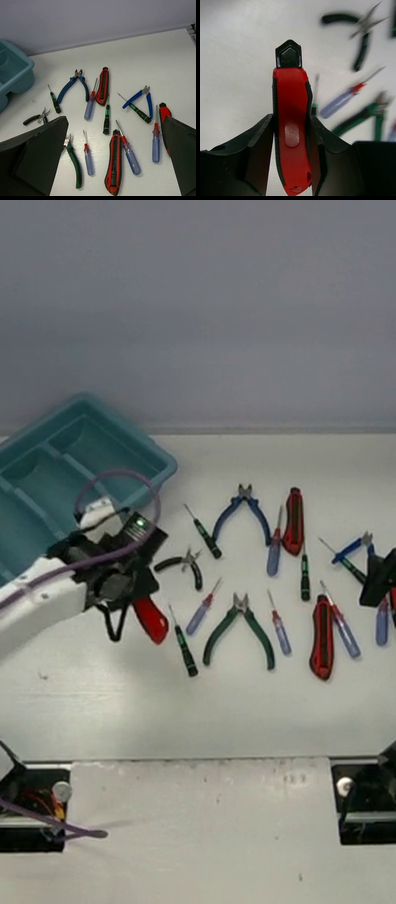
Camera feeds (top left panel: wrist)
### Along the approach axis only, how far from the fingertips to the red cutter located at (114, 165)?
5.0 centimeters

